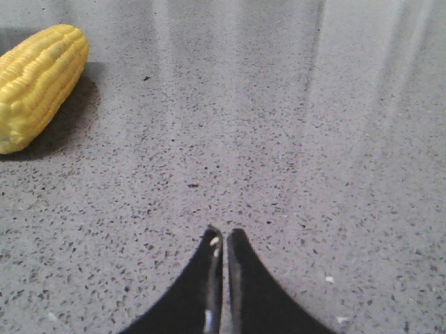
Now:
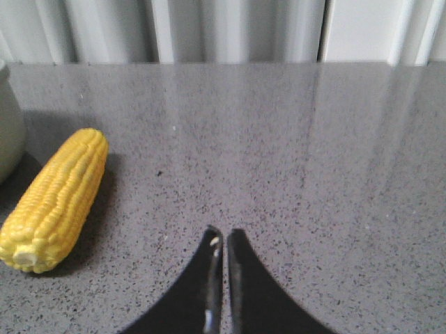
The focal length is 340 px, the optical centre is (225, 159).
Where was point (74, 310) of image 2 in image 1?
[42, 189]
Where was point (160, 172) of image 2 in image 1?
[147, 77]
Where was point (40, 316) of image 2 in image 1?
[2, 193]
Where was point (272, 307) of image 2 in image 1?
on the gripper
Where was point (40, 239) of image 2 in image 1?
[0, 104]
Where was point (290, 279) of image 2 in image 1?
[291, 166]
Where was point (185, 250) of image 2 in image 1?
[172, 140]
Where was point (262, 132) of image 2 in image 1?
[261, 48]
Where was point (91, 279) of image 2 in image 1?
[64, 163]
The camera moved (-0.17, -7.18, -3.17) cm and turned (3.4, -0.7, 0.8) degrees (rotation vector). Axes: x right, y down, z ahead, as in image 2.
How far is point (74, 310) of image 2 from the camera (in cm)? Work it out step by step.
Same point in image 1: (42, 189)
Lens distortion: small
Corrected for the turn = (42, 189) rotated by (-3.4, 0.7, -0.8) degrees = (47, 212)
Parallax in y = 212 − 310 = -98 px
Pixels from centre = 212 − 159 = 53 px
Depth = (focal length × move down − pixels from centre × move ahead) / parallax = (340 × (-7.18) − 53 × (-3.17)) / (-98) = (-2441.2 − (-168.01)) / (-98) = -2273.19 / (-98) = 23.2 cm
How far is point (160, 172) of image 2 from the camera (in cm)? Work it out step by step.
Same point in image 1: (147, 77)
Lens distortion: small
Corrected for the turn = (147, 77) rotated by (-3.4, 0.7, -0.8) degrees = (151, 99)
Parallax in y = 99 − 172 = -73 px
Pixels from centre = 99 − 159 = -60 px
Depth = (focal length × move down − pixels from centre × move ahead) / parallax = (340 × (-7.18) − (-60) × (-3.17)) / (-73) = (-2441.2 − 190.2) / (-73) = -2631.4 / (-73) = 36.0 cm
